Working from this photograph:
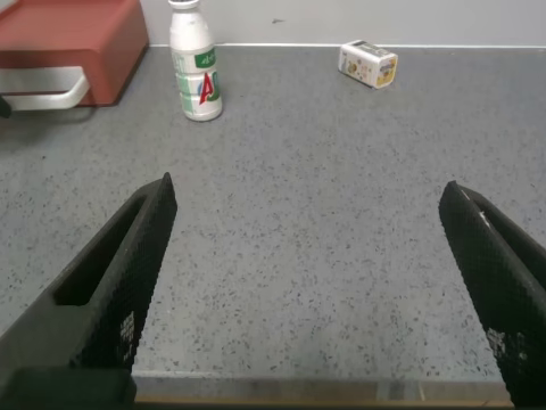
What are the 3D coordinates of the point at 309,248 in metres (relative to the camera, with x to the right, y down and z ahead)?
(0.033, 0.038, 0.324)

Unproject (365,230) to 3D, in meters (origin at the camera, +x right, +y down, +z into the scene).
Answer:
(0.085, 0.023, 0.336)

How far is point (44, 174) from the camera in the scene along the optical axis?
40.4cm

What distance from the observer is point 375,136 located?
0.443 m

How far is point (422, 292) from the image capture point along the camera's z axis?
0.290 m

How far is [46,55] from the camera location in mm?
453

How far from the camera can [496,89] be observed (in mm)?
523

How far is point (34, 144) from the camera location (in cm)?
44.5

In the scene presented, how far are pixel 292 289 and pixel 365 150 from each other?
8.03 inches

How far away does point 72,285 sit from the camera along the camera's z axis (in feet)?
0.255

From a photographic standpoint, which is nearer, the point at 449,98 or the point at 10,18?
the point at 449,98

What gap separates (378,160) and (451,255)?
139mm

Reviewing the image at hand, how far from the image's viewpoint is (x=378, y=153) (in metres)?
0.419

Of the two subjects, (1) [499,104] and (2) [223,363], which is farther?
(1) [499,104]

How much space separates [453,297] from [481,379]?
6.2cm

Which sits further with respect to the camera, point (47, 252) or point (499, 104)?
point (499, 104)

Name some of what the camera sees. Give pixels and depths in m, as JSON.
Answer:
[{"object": "red box", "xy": [54, 41], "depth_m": 0.493}, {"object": "handle", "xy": [43, 88], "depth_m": 0.476}]

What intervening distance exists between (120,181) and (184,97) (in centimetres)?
13.4
